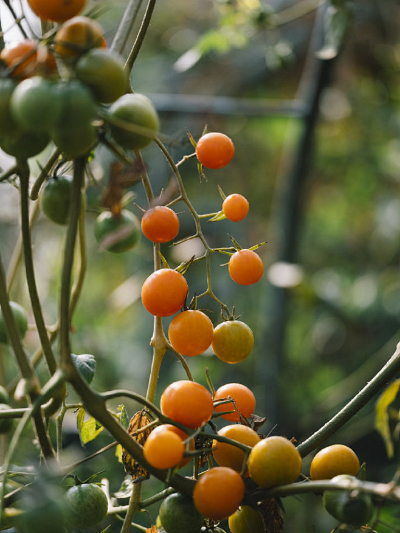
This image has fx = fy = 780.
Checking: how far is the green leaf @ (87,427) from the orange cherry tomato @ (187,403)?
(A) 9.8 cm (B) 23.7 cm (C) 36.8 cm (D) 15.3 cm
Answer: A
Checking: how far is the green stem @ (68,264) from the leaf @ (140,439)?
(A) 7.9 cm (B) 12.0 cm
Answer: B
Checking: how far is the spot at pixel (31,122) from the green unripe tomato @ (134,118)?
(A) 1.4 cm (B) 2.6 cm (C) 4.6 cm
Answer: C
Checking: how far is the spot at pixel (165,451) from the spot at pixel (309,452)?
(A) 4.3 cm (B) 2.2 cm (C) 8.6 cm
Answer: C
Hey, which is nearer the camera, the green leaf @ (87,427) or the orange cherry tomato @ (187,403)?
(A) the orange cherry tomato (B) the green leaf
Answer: A
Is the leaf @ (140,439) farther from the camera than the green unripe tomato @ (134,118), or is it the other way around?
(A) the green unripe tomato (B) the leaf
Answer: B
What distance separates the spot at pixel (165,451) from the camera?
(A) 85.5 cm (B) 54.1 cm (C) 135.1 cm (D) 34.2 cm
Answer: D
